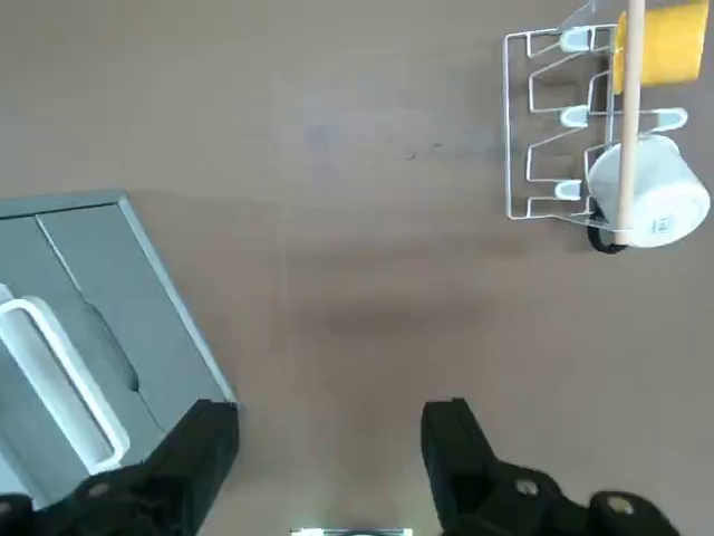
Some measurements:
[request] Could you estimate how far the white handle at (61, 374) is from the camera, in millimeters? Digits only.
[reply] 380
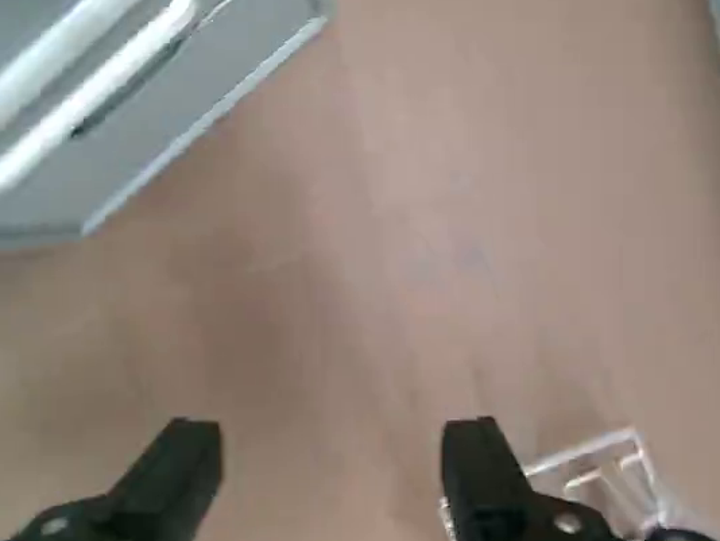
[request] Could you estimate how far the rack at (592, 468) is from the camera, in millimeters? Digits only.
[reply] 572
